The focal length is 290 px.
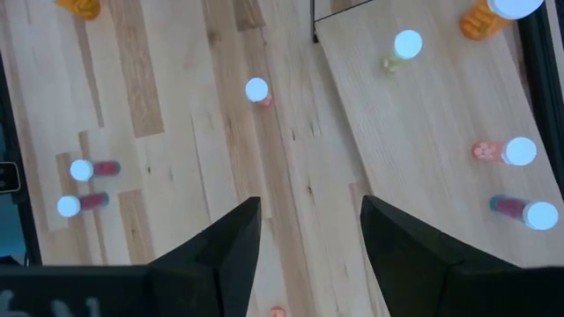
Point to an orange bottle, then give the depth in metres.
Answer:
(480, 20), 0.309 metres

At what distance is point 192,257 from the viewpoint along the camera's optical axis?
62 mm

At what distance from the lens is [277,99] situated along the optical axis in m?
0.39

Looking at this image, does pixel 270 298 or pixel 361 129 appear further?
pixel 270 298

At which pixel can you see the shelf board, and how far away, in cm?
(423, 115), 33.3 cm

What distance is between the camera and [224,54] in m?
0.40

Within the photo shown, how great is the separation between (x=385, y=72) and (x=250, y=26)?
0.19m

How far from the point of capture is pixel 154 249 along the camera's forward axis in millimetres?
415

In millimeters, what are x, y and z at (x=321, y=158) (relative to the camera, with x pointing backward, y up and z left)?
(-390, 2, -50)

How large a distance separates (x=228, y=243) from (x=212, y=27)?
1.313 feet

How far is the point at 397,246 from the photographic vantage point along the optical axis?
7.6cm

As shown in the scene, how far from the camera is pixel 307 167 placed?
39.2 centimetres

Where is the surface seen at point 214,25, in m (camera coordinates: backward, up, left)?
(-0.401, 0.190, 0.099)

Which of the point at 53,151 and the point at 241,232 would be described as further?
the point at 53,151

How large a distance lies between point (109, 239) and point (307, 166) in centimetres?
31.2

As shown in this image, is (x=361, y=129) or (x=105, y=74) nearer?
(x=361, y=129)

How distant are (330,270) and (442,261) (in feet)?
1.17

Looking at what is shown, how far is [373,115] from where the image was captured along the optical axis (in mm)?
340

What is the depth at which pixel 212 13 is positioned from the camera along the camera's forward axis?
40.0 cm
